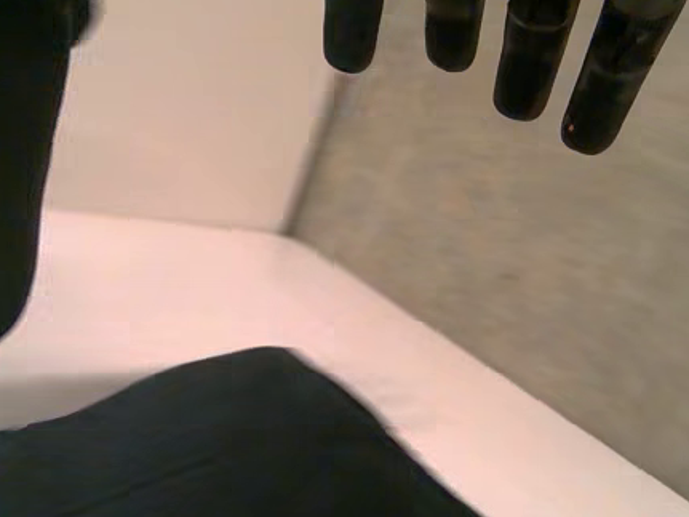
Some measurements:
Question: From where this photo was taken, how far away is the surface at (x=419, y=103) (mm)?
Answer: 801 mm.

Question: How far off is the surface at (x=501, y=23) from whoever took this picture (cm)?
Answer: 72.3 cm.

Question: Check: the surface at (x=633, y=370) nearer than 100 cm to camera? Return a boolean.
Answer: True

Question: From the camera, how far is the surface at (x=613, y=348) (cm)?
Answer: 61.3 cm.

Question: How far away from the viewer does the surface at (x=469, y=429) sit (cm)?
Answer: 52.8 cm.

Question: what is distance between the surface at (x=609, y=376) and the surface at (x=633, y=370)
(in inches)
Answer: 0.9 in.

